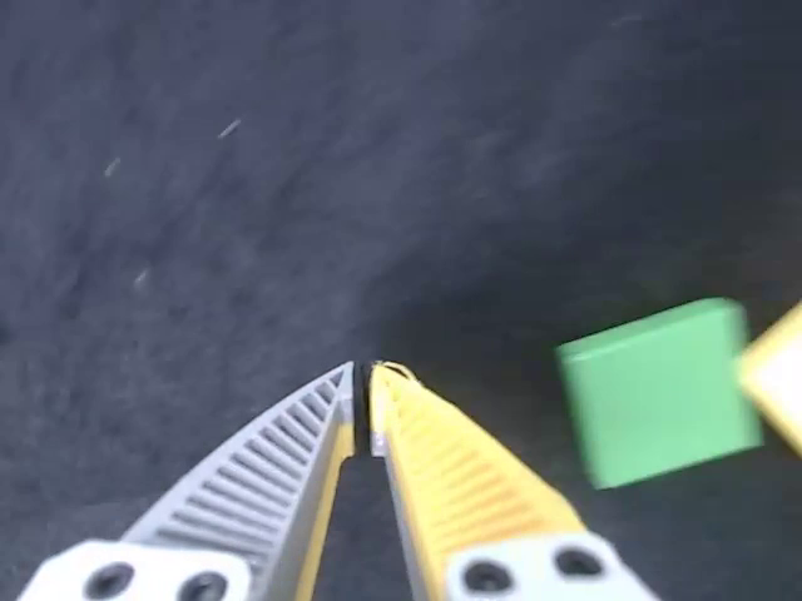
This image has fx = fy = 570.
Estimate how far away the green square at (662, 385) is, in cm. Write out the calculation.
Physical span ≈ 3.6 cm
Edges: (642, 318), (687, 466)
Apparent span = sqrt((687 - 642)^2 + (466 - 318)^2) = 155 px
Distance = focal length * physical span / apparent span = 570 * 3.6 / 155 = 13.2 cm
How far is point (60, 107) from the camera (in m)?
0.119
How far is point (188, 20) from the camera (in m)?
0.113
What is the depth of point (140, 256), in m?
0.129
